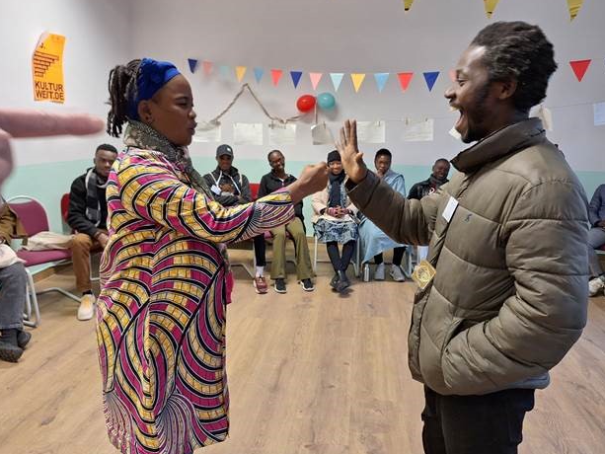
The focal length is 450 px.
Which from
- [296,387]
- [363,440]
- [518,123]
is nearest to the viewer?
[518,123]

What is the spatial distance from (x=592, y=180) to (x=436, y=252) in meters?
4.98

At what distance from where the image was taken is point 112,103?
129 cm

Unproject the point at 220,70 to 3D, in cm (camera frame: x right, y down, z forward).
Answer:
(-103, -196, 562)

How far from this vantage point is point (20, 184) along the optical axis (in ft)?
12.5

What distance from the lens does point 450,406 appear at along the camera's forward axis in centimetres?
117

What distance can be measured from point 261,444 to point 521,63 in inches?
71.7

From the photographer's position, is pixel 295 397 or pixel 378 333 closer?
pixel 295 397

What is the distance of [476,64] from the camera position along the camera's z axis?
106 cm

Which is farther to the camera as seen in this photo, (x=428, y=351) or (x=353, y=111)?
(x=353, y=111)

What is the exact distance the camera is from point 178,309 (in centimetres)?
122

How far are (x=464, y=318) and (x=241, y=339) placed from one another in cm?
225

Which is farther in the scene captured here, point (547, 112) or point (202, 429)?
point (547, 112)

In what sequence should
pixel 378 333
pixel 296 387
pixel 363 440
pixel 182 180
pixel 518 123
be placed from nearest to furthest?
pixel 518 123 → pixel 182 180 → pixel 363 440 → pixel 296 387 → pixel 378 333

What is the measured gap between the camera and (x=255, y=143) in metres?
5.79

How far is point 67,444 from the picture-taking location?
2.01 meters

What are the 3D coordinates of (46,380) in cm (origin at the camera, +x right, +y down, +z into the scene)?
(-141, 85, 254)

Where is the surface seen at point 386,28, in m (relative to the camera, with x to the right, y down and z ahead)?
(1.01, -2.40, 5.38)

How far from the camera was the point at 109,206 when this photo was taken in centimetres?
121

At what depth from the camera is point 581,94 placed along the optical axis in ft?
16.6

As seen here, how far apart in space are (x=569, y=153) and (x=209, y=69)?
4450 mm

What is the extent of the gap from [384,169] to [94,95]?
3204 mm

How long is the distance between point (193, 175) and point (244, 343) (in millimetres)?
1967
